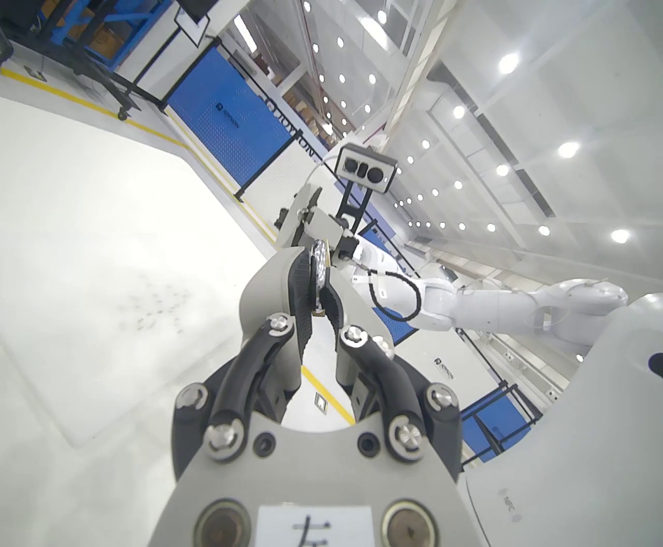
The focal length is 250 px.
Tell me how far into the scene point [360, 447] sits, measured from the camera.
~6 centimetres.
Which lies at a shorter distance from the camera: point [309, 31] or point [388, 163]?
Point [388, 163].
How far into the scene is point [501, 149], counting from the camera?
~488 centimetres.
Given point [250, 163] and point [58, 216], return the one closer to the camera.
Point [58, 216].
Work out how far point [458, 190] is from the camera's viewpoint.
~641 centimetres.
